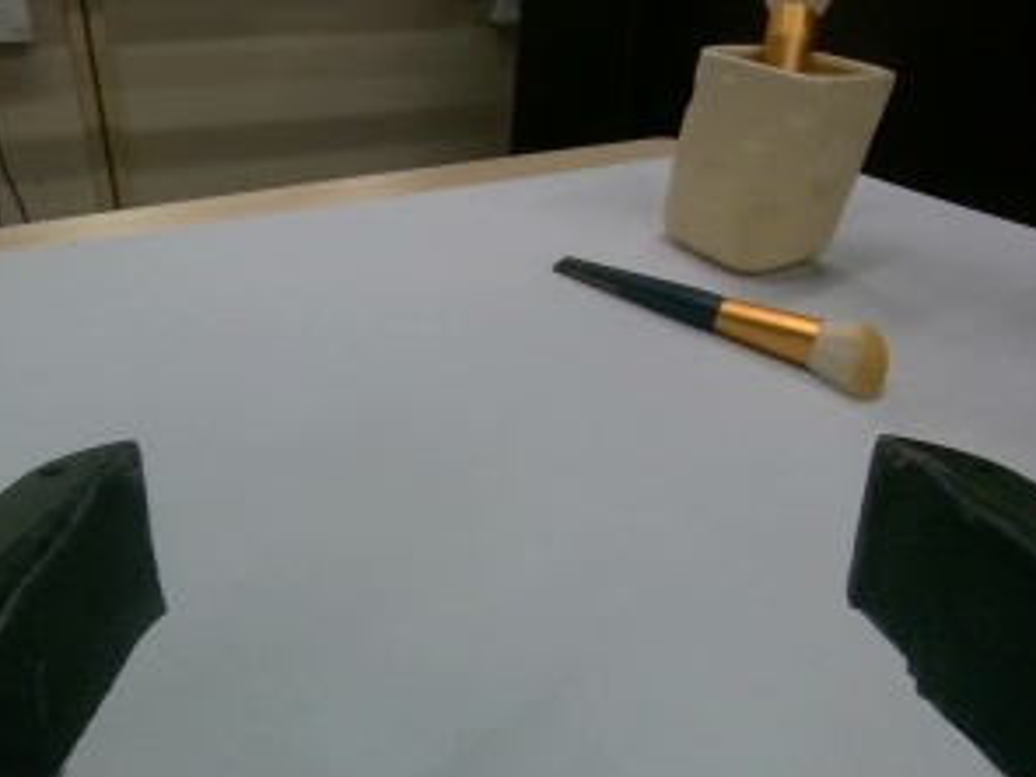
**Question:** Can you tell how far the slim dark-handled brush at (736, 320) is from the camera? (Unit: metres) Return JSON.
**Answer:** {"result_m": 0.359}

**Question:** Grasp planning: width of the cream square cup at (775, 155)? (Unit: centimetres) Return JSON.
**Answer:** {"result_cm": 9.6}

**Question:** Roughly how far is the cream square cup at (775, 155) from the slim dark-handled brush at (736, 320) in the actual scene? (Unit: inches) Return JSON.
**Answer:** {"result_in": 3.9}

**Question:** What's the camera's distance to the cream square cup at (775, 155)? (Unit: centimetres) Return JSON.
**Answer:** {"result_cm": 39.0}

